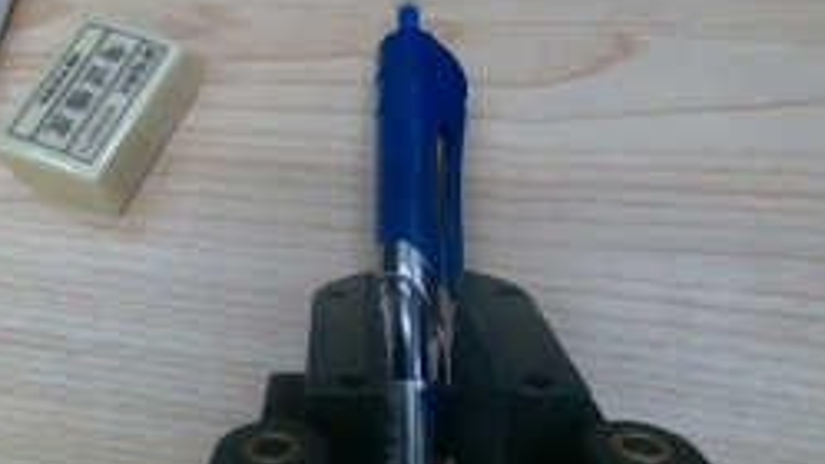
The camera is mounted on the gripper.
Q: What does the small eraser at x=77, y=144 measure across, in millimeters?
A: 24 millimeters
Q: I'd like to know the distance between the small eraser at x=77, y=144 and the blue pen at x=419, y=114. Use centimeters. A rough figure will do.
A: 6 centimeters
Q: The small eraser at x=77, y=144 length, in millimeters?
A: 34 millimeters
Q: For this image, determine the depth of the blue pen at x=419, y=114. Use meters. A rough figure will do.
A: 0.11 meters
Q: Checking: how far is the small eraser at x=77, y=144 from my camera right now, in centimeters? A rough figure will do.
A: 12 centimeters
